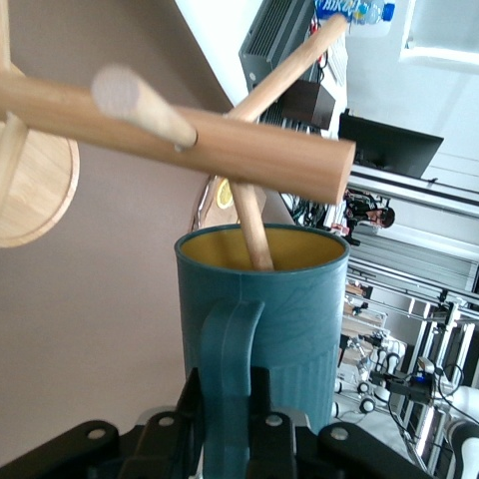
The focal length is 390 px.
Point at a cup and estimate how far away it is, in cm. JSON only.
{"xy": [274, 319], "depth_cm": 14.1}
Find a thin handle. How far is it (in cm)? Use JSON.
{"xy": [124, 97], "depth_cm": 7.4}
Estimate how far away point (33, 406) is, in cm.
43.5
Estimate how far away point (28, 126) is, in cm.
18.1
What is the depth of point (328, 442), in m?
0.105
